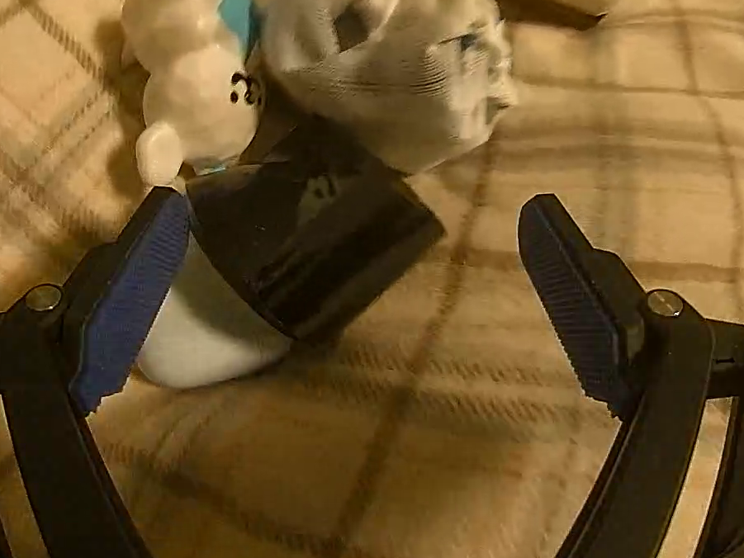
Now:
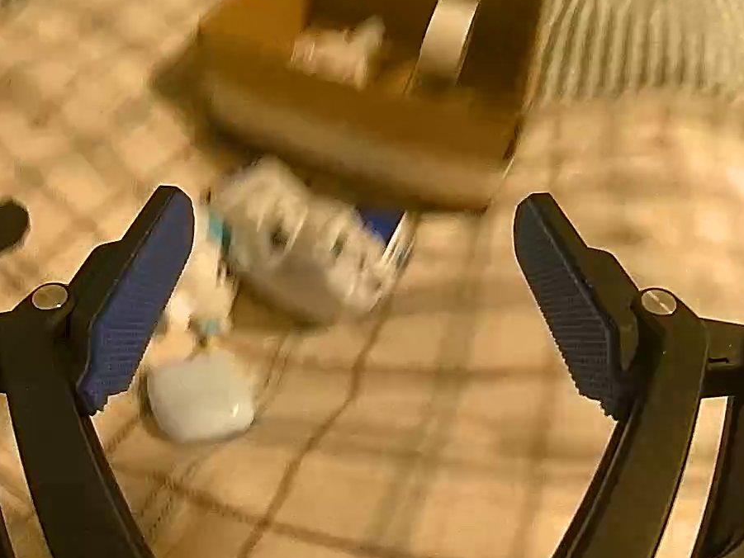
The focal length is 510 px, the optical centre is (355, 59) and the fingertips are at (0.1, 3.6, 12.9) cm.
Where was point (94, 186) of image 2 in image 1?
out of view
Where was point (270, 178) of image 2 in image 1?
out of view
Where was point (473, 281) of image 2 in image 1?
[615, 120]
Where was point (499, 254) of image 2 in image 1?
[630, 88]
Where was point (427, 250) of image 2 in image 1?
[534, 72]
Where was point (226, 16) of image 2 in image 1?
out of view
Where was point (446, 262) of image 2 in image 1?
[566, 91]
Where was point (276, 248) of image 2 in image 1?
[347, 36]
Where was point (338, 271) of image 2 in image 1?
[465, 77]
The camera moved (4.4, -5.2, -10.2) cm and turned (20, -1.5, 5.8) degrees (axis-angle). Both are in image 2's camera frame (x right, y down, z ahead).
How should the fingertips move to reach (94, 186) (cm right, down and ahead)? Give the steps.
Match in image 1: out of view, so can't triangulate
Estimated depth: about 28.1 cm
Right of the camera: about -16.3 cm
Down from the camera: about 7.9 cm
Offset = (right, down, depth) - fingertips = (-16.3, 7.9, 28.1) - (0.1, 3.6, 12.9) = (-16.4, 4.3, 15.2) cm
If I closed now, would that point be between the fingertips? no
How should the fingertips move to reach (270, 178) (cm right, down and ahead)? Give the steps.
Match in image 1: out of view, so can't triangulate
Estimated depth: about 31.5 cm
Right of the camera: about -5.4 cm
Down from the camera: about 7.6 cm
Offset = (right, down, depth) - fingertips = (-5.4, 7.6, 31.5) - (0.1, 3.6, 12.9) = (-5.5, 4.0, 18.6) cm
If I closed now, would that point be between the fingertips? no
